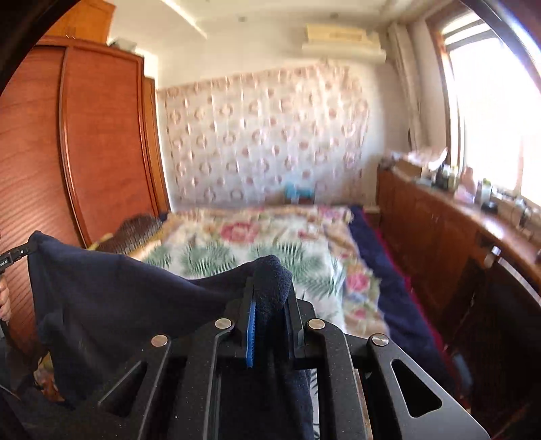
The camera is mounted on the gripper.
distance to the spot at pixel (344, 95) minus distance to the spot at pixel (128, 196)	0.60 m
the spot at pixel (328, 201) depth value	2.20 m
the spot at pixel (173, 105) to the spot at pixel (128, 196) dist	1.46 m
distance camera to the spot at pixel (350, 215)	1.42 m
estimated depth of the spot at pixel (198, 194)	2.35 m
